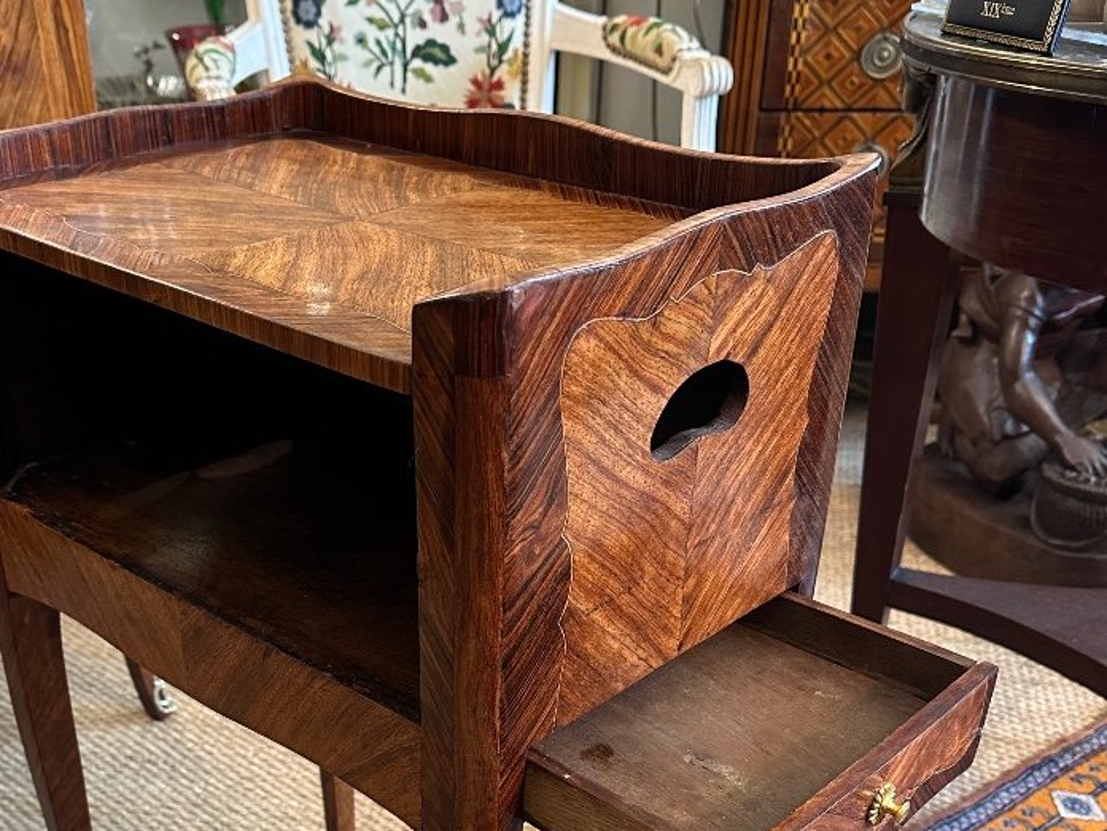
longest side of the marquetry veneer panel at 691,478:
0.29 meters
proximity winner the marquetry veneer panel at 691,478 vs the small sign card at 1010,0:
the marquetry veneer panel
